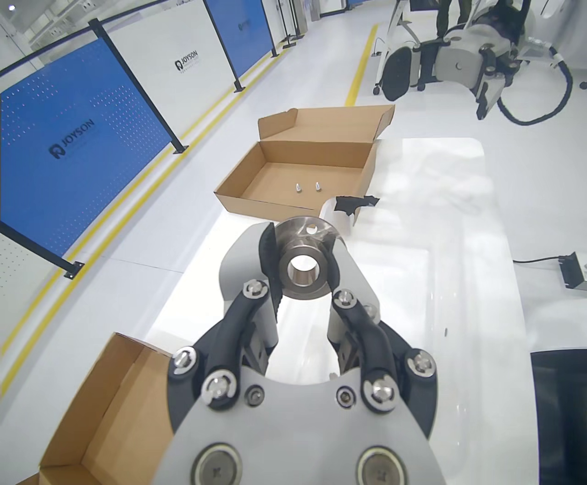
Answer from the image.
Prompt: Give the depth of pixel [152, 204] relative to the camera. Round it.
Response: It's 190 cm away.

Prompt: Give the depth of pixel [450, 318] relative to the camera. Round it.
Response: It's 31 cm away.

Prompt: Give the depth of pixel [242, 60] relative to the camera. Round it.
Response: It's 303 cm away.

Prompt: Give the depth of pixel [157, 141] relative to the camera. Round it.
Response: It's 205 cm away.

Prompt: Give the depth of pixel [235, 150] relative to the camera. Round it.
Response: It's 207 cm away.

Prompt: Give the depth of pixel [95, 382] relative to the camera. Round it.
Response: It's 32 cm away.

